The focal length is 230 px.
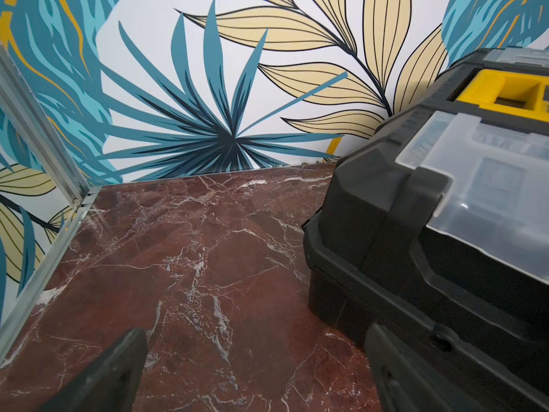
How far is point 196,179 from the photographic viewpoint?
428 mm

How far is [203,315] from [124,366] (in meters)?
0.19

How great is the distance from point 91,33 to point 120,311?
0.35 meters

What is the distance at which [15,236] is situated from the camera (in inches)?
12.10

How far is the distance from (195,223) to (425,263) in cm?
29.7

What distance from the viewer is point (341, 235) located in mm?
163

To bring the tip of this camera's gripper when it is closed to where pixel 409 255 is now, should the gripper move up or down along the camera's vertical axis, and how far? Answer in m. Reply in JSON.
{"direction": "up", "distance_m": 0.024}

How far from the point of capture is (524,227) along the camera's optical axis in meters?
0.11

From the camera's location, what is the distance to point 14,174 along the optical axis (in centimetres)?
31.7

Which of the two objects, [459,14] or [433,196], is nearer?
[433,196]

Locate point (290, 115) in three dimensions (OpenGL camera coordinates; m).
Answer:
(0.028, 0.159, -0.435)

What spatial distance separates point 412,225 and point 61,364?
1.076ft

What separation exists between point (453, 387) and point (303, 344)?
192mm

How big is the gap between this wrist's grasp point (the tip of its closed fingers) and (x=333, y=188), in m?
0.10

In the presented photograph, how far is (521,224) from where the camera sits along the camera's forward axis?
107 millimetres

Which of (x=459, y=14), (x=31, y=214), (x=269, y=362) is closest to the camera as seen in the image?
(x=269, y=362)

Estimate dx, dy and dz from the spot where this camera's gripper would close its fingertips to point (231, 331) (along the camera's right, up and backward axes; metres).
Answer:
(-0.039, -0.074, -0.147)

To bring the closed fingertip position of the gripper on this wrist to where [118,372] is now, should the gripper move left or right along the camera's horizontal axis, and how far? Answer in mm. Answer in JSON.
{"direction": "left", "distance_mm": 44}

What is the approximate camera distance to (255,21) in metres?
0.34

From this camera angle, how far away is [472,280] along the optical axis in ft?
0.41

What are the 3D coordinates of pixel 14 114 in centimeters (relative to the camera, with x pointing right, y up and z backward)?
(-39.0, 12.9, -31.3)

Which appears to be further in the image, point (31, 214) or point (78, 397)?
point (31, 214)

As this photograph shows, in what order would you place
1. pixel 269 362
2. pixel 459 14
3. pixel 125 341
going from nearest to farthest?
pixel 125 341 < pixel 269 362 < pixel 459 14

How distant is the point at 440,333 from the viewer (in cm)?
13.8

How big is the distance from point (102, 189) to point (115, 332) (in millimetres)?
270

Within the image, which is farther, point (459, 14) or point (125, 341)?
point (459, 14)

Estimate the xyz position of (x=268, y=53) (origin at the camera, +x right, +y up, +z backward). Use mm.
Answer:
(-11, 226, -365)
